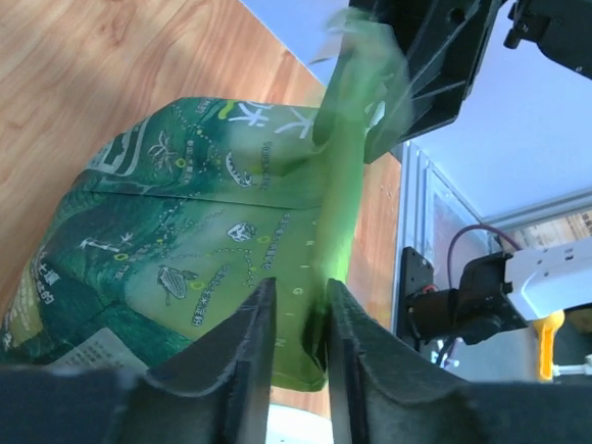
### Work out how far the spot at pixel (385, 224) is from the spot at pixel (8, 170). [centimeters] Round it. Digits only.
45

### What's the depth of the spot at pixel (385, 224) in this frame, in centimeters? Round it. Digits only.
62

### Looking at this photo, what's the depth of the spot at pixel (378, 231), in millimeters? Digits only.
598

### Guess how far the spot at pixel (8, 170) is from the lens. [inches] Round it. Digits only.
12

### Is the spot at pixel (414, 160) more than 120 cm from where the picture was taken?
no

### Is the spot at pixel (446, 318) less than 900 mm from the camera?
yes

